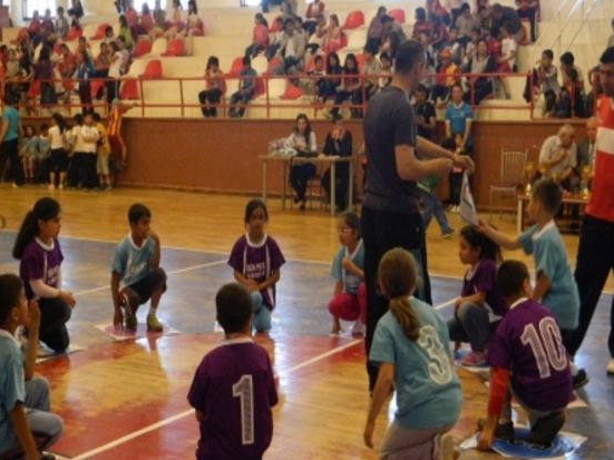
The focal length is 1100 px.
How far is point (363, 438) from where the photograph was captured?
5.23 meters

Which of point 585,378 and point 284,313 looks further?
point 284,313

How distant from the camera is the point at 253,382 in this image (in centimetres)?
454

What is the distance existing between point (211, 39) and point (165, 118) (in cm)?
449

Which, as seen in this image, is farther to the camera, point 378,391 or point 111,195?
point 111,195

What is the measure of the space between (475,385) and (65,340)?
276cm

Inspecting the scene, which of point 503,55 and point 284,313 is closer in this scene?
point 284,313

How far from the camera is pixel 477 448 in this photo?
5.34 meters

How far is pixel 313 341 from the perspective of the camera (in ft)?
25.2

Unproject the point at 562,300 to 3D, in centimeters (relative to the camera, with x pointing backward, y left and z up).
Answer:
(-618, -143, -39)

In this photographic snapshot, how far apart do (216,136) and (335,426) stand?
1498 cm

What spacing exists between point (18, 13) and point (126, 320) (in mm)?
25138

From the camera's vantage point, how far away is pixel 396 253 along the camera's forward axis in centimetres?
499

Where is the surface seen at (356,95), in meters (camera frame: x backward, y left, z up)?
(-18.73, -0.84, 2.30)

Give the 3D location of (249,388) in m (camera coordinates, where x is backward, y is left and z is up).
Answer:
(-4.53, 0.24, -0.65)

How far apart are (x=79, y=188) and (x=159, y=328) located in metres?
13.3

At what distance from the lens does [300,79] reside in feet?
65.5

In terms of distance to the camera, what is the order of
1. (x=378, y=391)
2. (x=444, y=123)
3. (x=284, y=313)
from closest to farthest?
(x=378, y=391) < (x=284, y=313) < (x=444, y=123)

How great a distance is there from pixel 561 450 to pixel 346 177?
11742mm

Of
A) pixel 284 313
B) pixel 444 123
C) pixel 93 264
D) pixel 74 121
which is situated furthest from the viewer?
pixel 74 121

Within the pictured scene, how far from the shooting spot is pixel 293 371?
6.83 meters

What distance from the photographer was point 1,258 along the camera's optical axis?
11.6 metres

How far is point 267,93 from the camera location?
64.1ft
